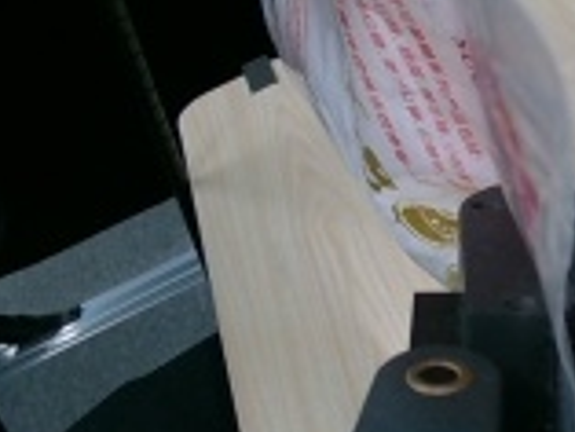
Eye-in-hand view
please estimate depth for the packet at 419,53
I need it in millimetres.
128
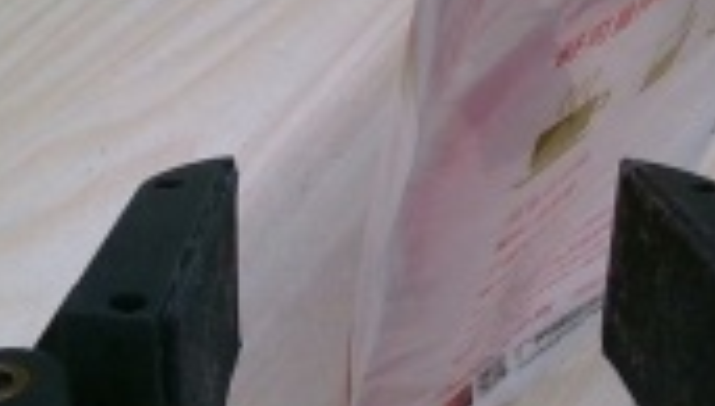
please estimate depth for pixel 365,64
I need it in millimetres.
260
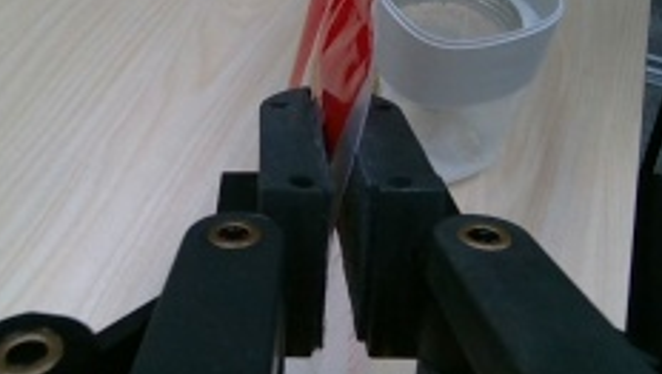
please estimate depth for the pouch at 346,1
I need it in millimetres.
101
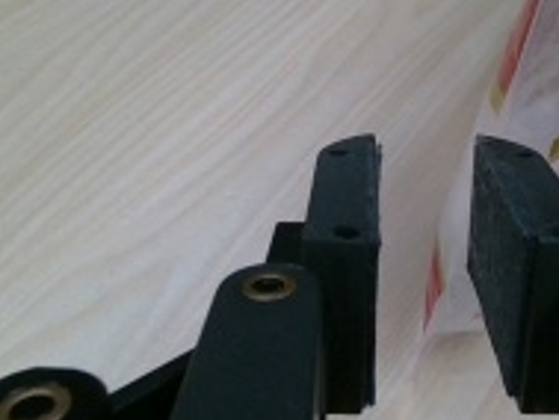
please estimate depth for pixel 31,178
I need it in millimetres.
297
